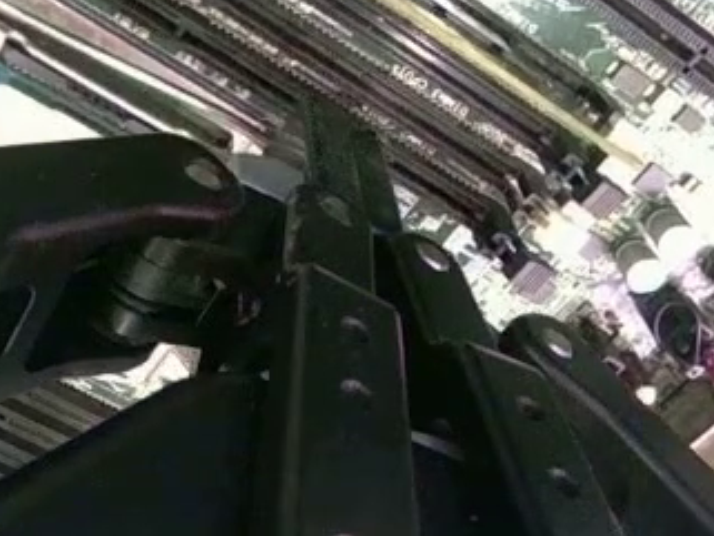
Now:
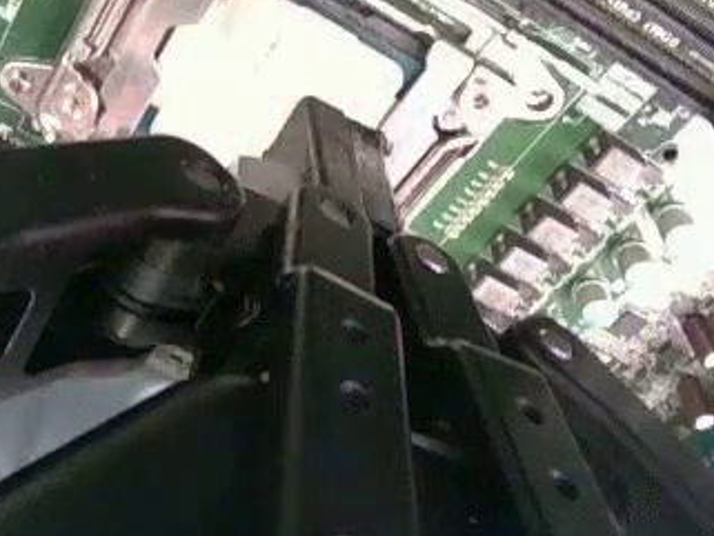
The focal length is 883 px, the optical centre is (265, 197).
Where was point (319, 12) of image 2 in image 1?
[73, 115]
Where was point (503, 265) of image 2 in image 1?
hidden
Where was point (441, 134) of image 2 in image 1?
hidden
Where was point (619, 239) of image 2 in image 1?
hidden
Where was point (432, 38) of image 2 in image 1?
hidden
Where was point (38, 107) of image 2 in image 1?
out of view
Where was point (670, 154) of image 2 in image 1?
hidden
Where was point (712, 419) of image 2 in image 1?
hidden
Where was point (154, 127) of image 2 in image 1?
out of view
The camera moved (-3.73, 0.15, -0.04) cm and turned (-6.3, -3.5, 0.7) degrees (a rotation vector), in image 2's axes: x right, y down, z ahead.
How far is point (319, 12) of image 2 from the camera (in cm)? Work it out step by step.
Same point in image 1: (73, 115)
Lens distortion: small
Corrected for the turn = (73, 115) rotated by (6.3, 3.5, -0.7) degrees = (125, 19)
Shift in x = 125 - 319 = -194 px
Pixels from centre = 125 - 265 = -140 px
Depth = (focal length * move right - pixels from centre * move ahead) / shift = (883 * (-3.73) - (-140) * (-0.04)) / (-194) = (-3293.59 - 5.6) / (-194) = -3299.19 / (-194) = 17.0 cm
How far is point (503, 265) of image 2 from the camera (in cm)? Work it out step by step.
Same point in image 1: hidden, so can't triangulate
Estimated depth ~ 20.3 cm
